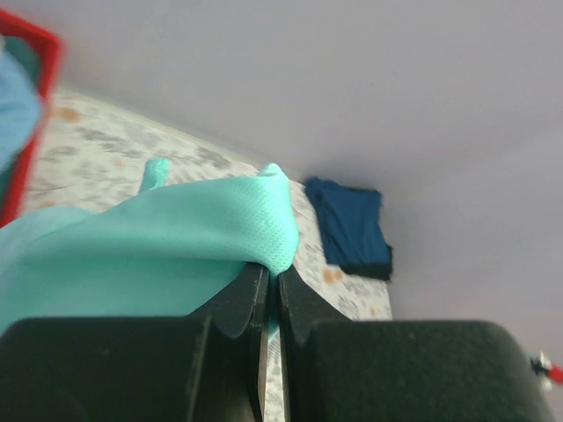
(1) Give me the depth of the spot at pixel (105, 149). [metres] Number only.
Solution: 0.567
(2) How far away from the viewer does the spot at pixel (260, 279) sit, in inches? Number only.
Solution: 4.1
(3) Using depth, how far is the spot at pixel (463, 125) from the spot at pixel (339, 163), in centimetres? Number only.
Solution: 28.1
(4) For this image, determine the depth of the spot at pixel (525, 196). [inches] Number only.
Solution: 31.3
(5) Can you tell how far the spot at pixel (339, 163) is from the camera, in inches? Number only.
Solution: 33.8
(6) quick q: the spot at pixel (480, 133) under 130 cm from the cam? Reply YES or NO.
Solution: YES.
